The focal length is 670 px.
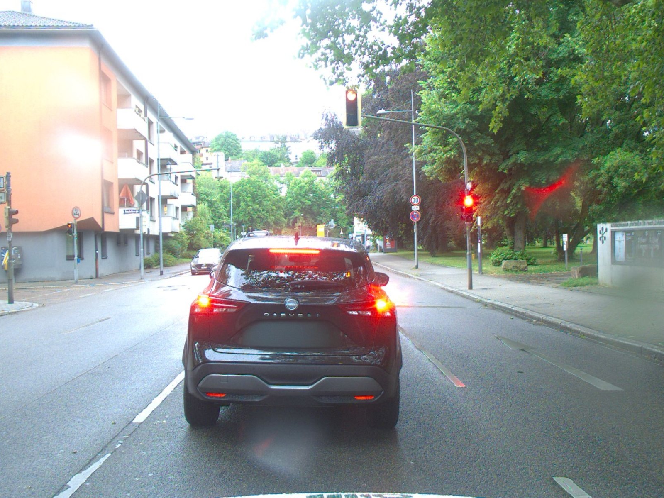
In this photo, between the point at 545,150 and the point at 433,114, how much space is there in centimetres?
590

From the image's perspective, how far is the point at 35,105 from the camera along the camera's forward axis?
33.0 m

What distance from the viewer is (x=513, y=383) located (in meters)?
7.81

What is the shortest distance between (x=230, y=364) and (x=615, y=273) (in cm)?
1759

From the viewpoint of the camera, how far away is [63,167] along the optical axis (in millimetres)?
33088

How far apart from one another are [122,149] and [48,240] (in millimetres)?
11271

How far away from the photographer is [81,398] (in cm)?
689

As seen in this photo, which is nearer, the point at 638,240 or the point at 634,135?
the point at 638,240

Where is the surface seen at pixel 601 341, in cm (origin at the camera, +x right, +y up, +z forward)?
(458, -149, 1144)

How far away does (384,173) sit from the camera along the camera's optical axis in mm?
58321

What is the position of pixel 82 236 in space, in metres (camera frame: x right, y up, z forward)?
(-12.89, 0.62, 34.54)

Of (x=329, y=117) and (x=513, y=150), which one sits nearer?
(x=513, y=150)

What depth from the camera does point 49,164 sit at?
108 ft

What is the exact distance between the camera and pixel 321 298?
515 cm

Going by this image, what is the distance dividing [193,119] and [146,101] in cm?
1027

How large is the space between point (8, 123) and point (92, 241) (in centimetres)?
683

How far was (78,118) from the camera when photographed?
1305 inches

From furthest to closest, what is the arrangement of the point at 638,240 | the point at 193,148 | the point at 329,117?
the point at 193,148 → the point at 329,117 → the point at 638,240

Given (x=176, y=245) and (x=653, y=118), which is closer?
(x=653, y=118)

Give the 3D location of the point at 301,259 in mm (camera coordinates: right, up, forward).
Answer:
(-233, -77, 5143)

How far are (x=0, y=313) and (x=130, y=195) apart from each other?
74.9ft

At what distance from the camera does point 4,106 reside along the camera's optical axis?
32.8 metres

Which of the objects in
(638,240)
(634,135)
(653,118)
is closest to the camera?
(653,118)
